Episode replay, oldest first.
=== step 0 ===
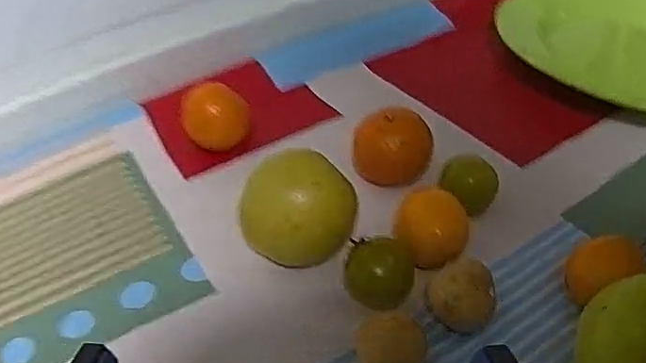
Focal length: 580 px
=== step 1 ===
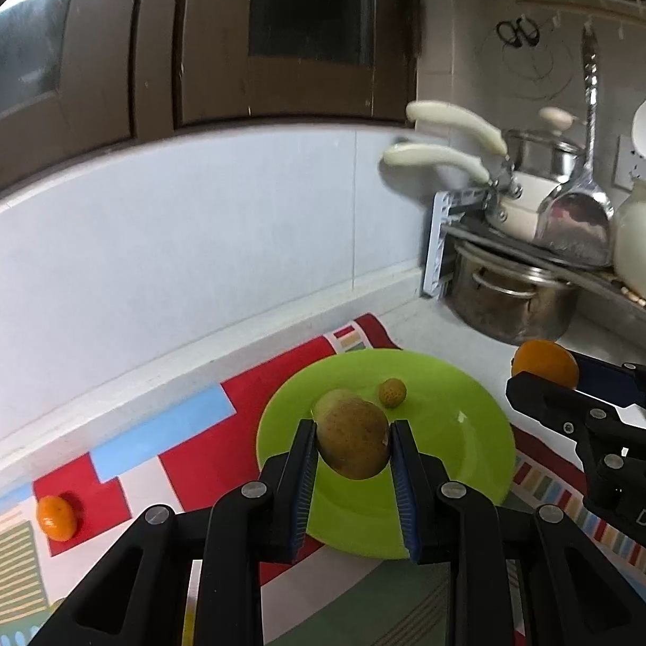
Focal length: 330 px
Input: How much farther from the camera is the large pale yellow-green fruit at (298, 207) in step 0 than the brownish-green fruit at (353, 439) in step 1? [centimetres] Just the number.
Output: 13
